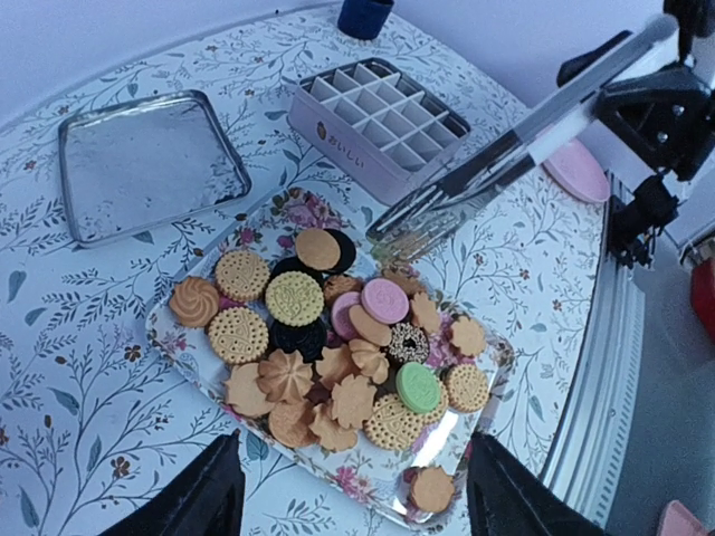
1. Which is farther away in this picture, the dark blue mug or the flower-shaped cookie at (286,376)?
the dark blue mug
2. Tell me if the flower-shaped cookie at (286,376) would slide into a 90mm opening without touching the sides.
yes
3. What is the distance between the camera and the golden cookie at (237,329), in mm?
around 285mm
